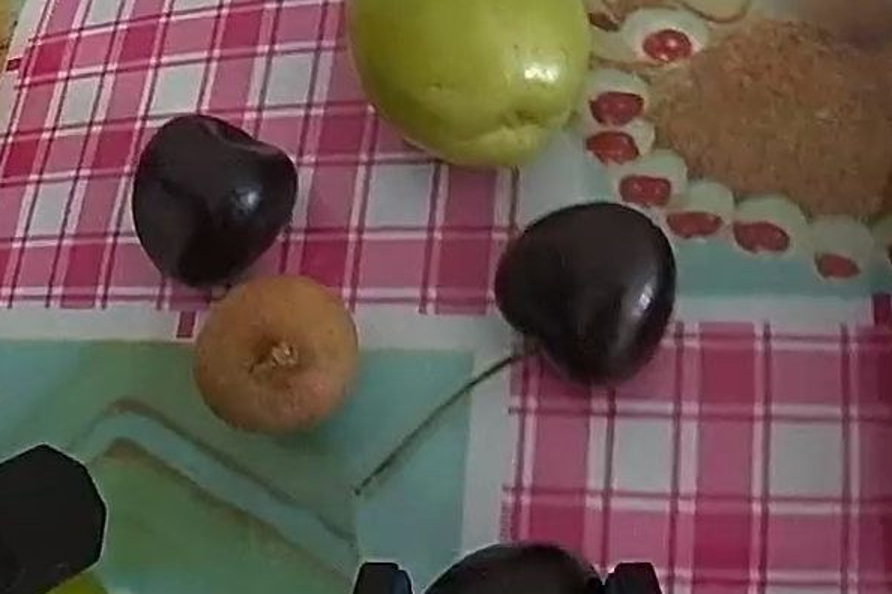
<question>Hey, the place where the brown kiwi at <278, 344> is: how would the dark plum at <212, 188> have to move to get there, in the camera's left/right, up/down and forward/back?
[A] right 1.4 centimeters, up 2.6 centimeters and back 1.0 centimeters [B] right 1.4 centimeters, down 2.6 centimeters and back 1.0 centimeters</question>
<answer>[B] right 1.4 centimeters, down 2.6 centimeters and back 1.0 centimeters</answer>
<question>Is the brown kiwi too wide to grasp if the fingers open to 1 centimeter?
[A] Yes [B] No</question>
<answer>[A] Yes</answer>
